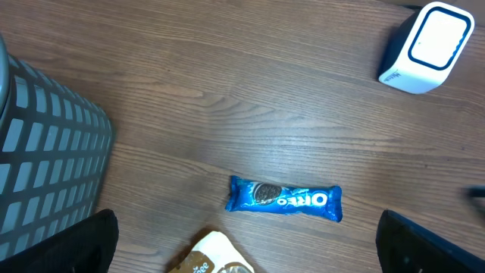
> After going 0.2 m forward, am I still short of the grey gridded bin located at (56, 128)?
no
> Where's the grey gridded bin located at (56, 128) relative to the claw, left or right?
left
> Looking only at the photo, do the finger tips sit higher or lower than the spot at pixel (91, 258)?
higher
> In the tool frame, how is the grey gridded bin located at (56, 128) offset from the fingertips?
left: 0.183 m, then down: 0.025 m, then forward: 0.147 m
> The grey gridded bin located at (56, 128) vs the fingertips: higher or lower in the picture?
higher
